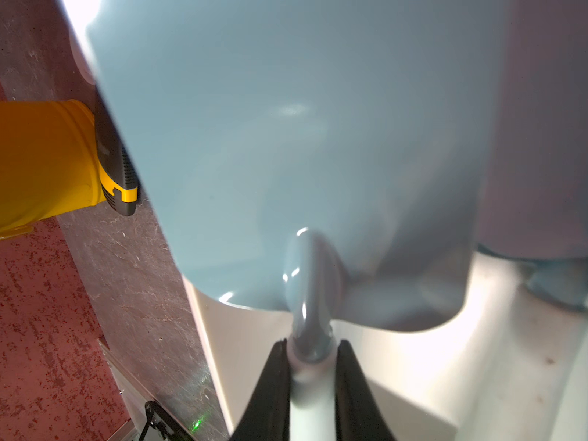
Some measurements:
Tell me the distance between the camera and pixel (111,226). About 31.1cm
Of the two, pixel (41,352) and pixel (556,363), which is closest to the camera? Pixel (556,363)
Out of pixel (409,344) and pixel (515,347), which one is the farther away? Pixel (409,344)
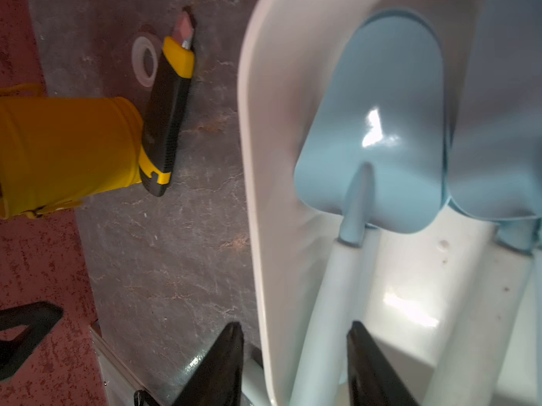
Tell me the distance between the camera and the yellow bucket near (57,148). About 23.6cm
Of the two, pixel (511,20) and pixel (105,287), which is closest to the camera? Pixel (511,20)
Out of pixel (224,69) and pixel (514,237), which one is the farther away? Pixel (224,69)
